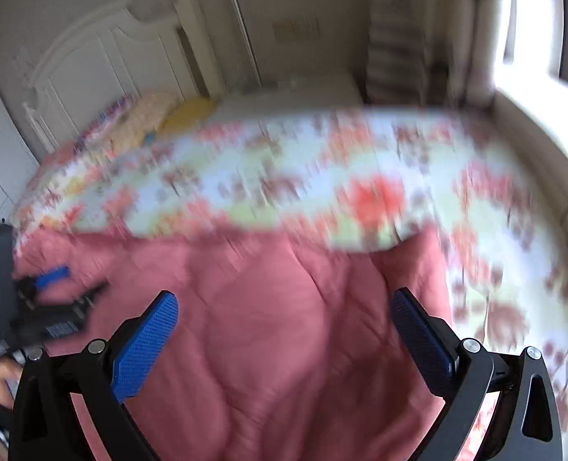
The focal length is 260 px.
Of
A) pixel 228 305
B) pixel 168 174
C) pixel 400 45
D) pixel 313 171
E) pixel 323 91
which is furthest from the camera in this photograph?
pixel 323 91

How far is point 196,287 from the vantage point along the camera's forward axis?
0.221 meters

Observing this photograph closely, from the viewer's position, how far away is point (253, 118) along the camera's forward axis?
0.755m

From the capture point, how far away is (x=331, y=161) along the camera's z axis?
0.981 feet

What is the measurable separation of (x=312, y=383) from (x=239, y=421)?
0.199 ft

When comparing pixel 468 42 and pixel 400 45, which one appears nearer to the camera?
pixel 468 42

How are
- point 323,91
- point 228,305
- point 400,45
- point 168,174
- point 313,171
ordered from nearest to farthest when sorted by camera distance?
point 228,305 < point 313,171 < point 168,174 < point 400,45 < point 323,91

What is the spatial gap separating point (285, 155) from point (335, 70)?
2.558 ft

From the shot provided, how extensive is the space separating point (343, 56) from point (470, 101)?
704 millimetres

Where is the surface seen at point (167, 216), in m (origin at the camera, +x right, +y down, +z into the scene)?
(-0.160, -0.018, 0.328)

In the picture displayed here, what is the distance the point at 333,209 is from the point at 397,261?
0.299 feet

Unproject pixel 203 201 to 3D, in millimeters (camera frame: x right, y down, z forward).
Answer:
(-107, -37, 327)

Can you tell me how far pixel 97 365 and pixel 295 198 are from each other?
246 millimetres

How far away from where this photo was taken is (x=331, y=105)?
70.1 cm

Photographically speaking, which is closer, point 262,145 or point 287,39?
point 262,145

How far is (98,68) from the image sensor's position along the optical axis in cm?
84.5

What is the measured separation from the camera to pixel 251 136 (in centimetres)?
38.5

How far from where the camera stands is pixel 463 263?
0.184 m

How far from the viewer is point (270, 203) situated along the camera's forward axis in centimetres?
29.1

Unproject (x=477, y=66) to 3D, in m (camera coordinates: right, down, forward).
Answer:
(0.291, -0.242, 0.240)

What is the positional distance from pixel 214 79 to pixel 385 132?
0.902 m

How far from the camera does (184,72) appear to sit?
90.5cm

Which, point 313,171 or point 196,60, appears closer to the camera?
point 313,171
